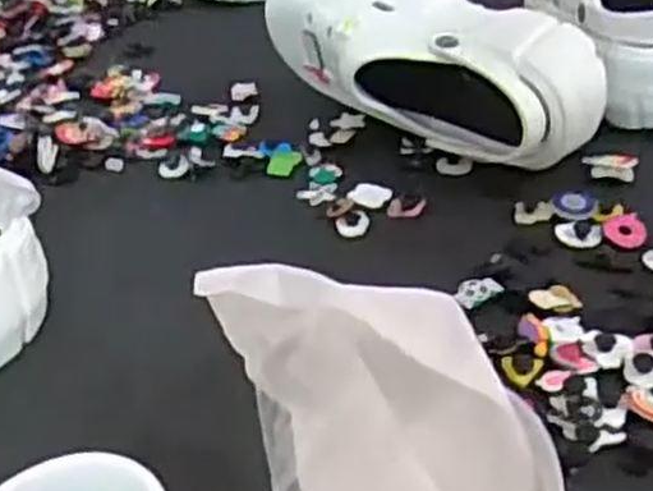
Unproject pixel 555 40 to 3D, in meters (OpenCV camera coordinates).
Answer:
(0.153, -0.138, 0.643)

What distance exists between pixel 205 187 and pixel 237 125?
0.081m

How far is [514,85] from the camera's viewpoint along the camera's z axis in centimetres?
61.3

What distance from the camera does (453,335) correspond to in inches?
9.79

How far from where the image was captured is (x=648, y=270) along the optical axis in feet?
1.923

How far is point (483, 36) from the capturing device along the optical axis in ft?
2.126

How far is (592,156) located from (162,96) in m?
0.363

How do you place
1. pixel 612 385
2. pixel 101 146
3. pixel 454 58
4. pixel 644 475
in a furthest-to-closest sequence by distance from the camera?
pixel 101 146
pixel 454 58
pixel 612 385
pixel 644 475

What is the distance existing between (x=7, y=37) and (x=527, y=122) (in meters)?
0.566

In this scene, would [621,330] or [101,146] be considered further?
[101,146]

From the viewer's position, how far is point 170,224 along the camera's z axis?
25.68 inches

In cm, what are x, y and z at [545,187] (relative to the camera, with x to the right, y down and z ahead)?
(14.8, -4.0, 65.5)

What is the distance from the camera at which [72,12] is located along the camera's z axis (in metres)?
0.984

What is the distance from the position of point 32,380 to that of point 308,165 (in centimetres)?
26.7

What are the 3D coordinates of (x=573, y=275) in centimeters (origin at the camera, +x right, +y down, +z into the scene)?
(14.7, 1.8, 57.8)

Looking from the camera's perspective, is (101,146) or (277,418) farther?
(101,146)

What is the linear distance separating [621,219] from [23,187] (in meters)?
0.367

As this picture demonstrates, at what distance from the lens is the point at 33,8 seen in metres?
0.992

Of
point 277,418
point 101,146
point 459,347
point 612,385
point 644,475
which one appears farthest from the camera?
point 101,146

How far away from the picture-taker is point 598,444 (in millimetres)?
467

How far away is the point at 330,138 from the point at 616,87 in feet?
0.695

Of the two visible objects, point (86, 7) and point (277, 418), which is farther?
point (86, 7)

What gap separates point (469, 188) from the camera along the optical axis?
0.664 meters
